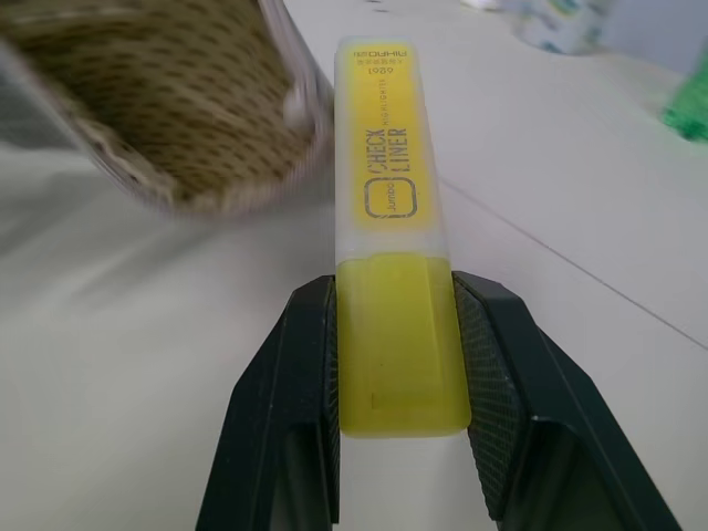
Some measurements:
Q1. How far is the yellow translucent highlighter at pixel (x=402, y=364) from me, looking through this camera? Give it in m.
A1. About 0.082 m.

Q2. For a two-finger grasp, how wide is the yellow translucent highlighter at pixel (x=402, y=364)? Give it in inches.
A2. About 0.9 in.

